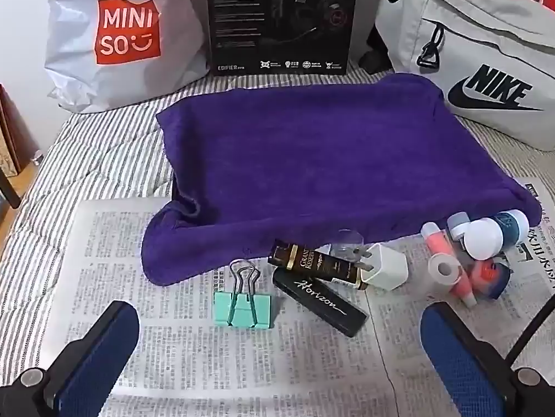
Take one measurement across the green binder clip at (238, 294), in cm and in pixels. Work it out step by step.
True size ≈ 3.6 cm
Endpoints: (214, 294), (264, 294)
Size in pixels = 264 - 214 = 50 px
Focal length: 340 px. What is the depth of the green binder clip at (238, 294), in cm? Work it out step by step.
Depth = focal length · true size / size in pixels = 340 · 3.6 / 50 = 24.5 cm
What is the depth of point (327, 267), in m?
0.261
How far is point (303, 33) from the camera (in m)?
0.445
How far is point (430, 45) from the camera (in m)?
0.384
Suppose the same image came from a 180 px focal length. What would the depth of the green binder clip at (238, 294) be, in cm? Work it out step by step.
Depth = focal length · true size / size in pixels = 180 · 3.6 / 50 = 13.0 cm
